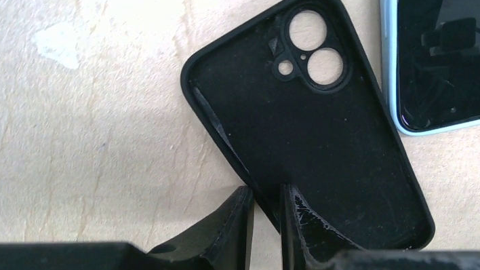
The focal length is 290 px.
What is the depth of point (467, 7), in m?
0.12
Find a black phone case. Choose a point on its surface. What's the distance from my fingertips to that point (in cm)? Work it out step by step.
Where the fingertips would meet: at (268, 191), depth: about 14.8 cm
Black phone case: at (304, 133), depth: about 14.3 cm
Forward = object depth - fingertip depth = 14.3 - 14.8 = -0.5 cm
Right of the fingertips: about 1.8 cm
Down from the fingertips: about -2.9 cm
Total distance = sqrt(forward^2 + right^2 + down^2) = sqrt((-0.5)^2 + 1.8^2 + (-2.9)^2) = 3.4 cm
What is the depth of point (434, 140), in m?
0.16
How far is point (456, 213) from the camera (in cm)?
17.6
